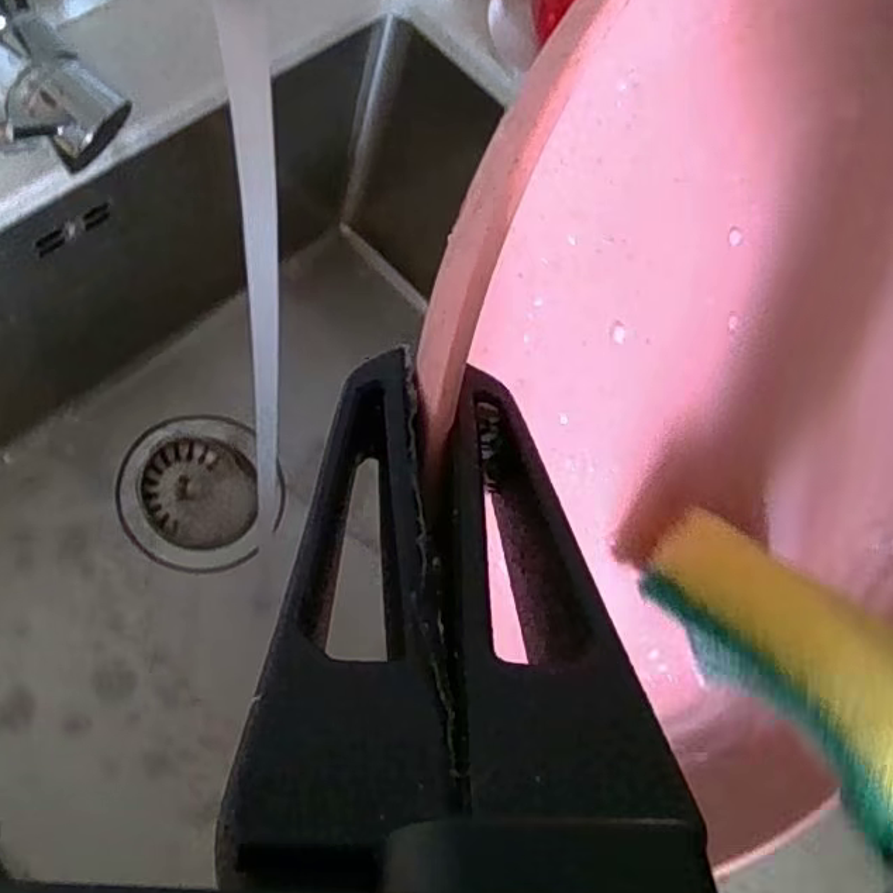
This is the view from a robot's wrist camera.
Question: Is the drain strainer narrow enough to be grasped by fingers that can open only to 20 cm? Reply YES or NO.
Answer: YES

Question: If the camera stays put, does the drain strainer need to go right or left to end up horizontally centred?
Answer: right

